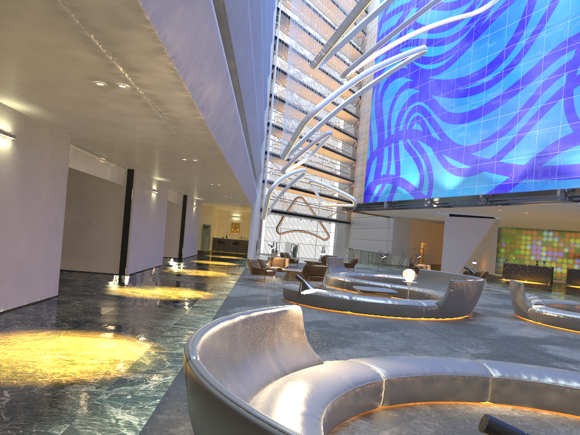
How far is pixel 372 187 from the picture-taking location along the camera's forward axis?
1623 inches

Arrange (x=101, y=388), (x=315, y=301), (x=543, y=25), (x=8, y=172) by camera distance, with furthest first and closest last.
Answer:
(x=543, y=25)
(x=315, y=301)
(x=8, y=172)
(x=101, y=388)

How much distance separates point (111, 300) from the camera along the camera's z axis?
35.7 ft

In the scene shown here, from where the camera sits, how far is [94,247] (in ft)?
53.1

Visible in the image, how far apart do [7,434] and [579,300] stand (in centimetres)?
2251

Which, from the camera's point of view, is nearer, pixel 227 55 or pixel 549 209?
pixel 227 55

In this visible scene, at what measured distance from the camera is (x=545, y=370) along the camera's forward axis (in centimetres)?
567

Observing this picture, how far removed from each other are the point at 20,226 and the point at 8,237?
406mm

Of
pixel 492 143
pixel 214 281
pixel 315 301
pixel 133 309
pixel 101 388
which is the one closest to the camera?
pixel 101 388

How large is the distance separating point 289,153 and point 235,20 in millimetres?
18930

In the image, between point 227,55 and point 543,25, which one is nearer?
point 227,55

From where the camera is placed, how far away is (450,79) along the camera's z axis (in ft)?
107

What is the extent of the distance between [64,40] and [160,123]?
12.0ft

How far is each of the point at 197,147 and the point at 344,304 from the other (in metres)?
4.87

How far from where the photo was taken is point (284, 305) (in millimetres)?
12317

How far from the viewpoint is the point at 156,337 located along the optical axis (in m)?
7.67

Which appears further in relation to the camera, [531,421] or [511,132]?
[511,132]

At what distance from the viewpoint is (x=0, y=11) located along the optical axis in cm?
439

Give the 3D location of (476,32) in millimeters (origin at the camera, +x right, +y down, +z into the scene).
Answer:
(11366, -12342, 30574)

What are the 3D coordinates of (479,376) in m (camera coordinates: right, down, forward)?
(2.08, 1.56, 5.50)

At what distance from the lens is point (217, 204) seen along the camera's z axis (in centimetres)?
3424

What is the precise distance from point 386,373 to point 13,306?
23.0ft

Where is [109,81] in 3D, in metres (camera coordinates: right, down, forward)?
(-2.28, -1.92, 6.32)
